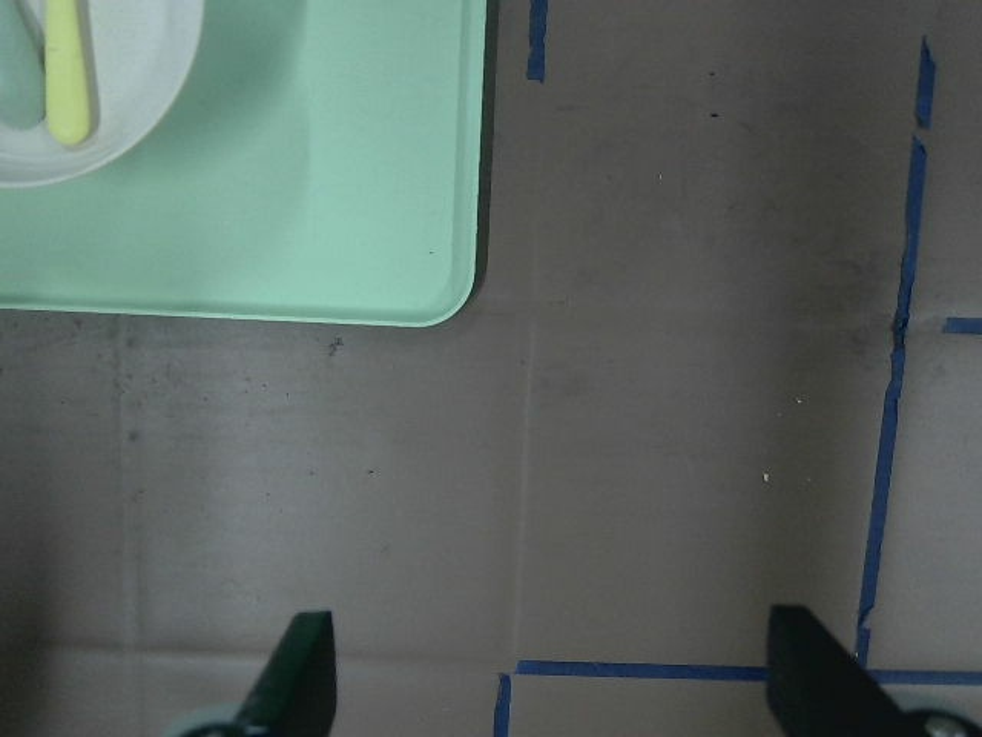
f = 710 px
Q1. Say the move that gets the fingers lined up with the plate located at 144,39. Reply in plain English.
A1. Move 21.5 cm to the left and 22.2 cm up.

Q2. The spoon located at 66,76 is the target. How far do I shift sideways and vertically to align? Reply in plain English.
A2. Roughly 25.8 cm to the left and 19.9 cm up.

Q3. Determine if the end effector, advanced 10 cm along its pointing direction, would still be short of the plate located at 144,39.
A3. Yes

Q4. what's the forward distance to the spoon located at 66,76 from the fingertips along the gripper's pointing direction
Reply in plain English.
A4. The spoon located at 66,76: 26.2 cm.

